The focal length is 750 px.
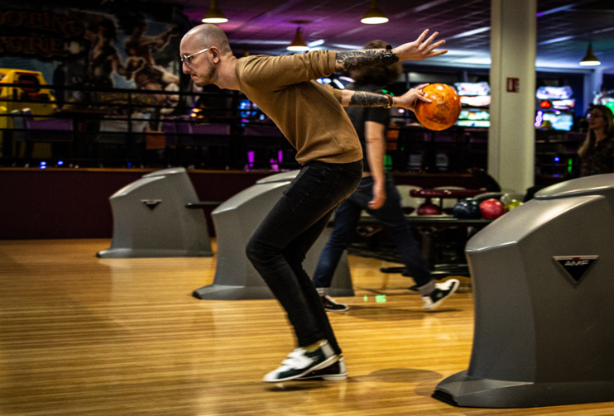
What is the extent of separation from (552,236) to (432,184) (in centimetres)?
757

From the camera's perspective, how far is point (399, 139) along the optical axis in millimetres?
11085

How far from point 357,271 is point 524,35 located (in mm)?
3868

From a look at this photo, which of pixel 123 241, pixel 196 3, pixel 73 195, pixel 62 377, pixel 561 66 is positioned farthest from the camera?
pixel 561 66

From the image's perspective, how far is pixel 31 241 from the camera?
8.54 meters

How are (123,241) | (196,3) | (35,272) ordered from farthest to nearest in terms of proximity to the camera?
(196,3) > (123,241) > (35,272)

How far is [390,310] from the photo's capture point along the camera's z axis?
4.45m

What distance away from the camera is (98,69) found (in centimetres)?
1396

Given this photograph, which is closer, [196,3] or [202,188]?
[202,188]

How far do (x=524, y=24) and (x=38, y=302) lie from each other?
630cm

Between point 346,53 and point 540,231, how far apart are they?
865mm

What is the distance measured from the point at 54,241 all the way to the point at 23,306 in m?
4.30

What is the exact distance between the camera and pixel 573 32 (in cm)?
1683

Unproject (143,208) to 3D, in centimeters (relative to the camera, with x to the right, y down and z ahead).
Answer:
(-152, 0, 692)

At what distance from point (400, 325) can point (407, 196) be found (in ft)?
14.3

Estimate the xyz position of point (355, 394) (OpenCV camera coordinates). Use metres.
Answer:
(0.17, 0.66, 2.63)

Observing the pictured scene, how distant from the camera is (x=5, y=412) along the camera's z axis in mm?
2372

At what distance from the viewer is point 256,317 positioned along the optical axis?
4.14m

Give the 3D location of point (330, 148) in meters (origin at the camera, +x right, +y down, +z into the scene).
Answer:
(0.08, -0.20, 2.56)

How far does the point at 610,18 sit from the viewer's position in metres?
15.3

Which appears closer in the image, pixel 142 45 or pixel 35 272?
pixel 35 272

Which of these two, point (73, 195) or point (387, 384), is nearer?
point (387, 384)

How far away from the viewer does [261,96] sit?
2519 millimetres
